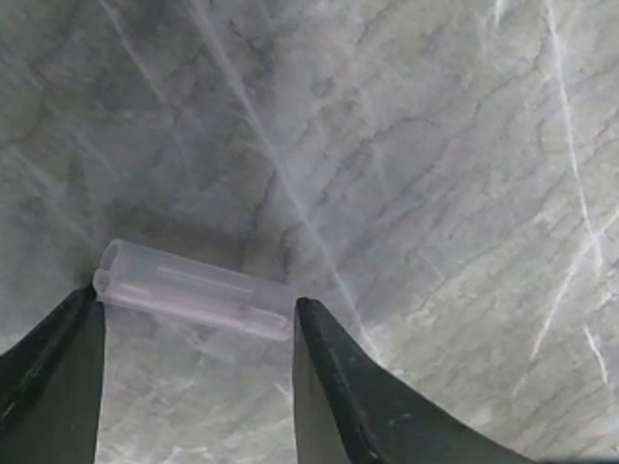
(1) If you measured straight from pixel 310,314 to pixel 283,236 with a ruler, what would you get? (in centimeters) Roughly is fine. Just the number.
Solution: 2
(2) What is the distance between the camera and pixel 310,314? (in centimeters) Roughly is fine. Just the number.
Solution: 13
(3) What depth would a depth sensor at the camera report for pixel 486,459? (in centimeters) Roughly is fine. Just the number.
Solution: 7
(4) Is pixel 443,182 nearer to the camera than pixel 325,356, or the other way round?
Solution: pixel 325,356
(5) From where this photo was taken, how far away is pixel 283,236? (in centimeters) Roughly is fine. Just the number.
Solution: 15
